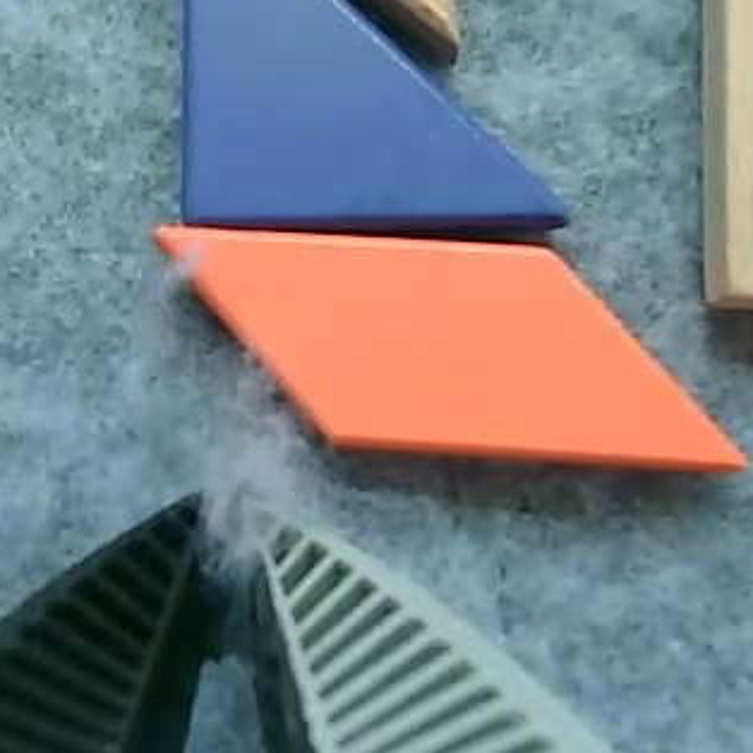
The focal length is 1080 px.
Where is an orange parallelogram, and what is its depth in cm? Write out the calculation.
Location: (452, 353)
Endpoints: (443, 455), (458, 242)
Apparent size = √((458 - 443)² + (455 - 242)²) = 214 px
True size ≈ 2.5 cm
Depth = focal length · true size / apparent size = 1080 · 2.5 / 214 = 12.6 cm
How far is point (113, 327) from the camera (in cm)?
13.7
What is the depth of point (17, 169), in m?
0.140
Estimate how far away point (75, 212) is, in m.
0.139
